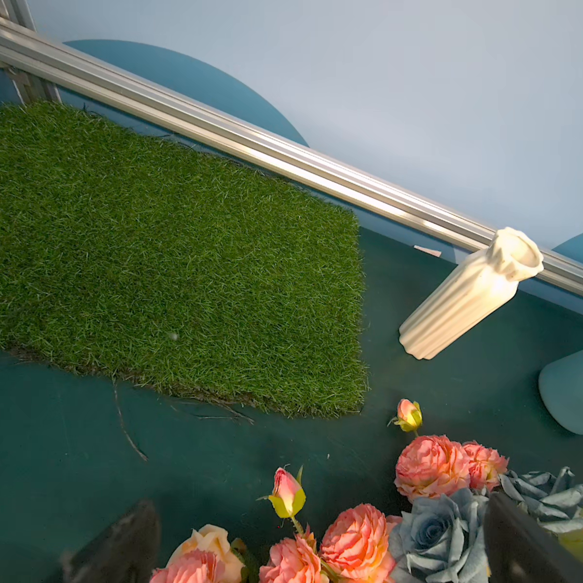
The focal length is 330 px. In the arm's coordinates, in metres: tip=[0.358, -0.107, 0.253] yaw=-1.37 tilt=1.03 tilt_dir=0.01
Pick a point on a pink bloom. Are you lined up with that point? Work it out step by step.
Pink bloom: at (431, 468)
Spot straight below the gripper: (238, 515)
Error right in the picture ≈ 0.164 m
Error up in the picture ≈ 0.035 m
Picture right, in the arm's axes = (cos(yaw), sin(yaw)) = (cos(-1.37), sin(-1.37)) = (0.199, -0.980)
Picture up, in the arm's axes = (-sin(yaw), cos(yaw)) = (0.980, 0.199)
Move = error right × picture right + error up × picture up = 0.164 × (0.199, -0.980) + 0.035 × (0.980, 0.199) = (0.067, -0.154) m
Goal = tip + move = (0.358, -0.107) + (0.067, -0.154) = (0.425, -0.261) m
Length of the move = √(0.067² + (-0.154)²) = 0.168 m
Lined up (within 0.02 m)? 0.168 ≥ 0.02, so no
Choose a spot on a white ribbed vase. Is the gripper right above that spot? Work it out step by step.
White ribbed vase: at (480, 284)
Spot straight below the gripper: (238, 515)
Error right in the picture ≈ 0.185 m
Error up in the picture ≈ 0.174 m
Picture right, in the arm's axes = (cos(yaw), sin(yaw)) = (cos(-1.37), sin(-1.37)) = (0.199, -0.980)
Picture up, in the arm's axes = (-sin(yaw), cos(yaw)) = (0.980, 0.199)
Move = error right × picture right + error up × picture up = 0.185 × (0.199, -0.980) + 0.174 × (0.980, 0.199) = (0.207, -0.147) m
Goal = tip + move = (0.358, -0.107) + (0.207, -0.147) = (0.565, -0.254) m
Length of the move = √(0.207² + (-0.147)²) = 0.254 m
Lined up (within 0.02 m)? 0.254 ≥ 0.02, so no
